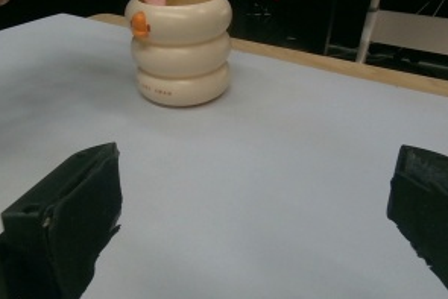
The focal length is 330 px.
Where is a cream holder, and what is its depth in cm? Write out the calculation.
Position in the image: (179, 46)
Edge pixels: (131, 47), (230, 47)
Apparent size = 230 − 131 = 99 px
Actual size ≈ 9.6 cm
Depth = focal length × actual size / apparent size = 330 × 9.6 / 99 = 32.0 cm
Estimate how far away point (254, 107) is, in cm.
34.0
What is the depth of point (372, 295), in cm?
17.8
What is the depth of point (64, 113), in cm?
33.3
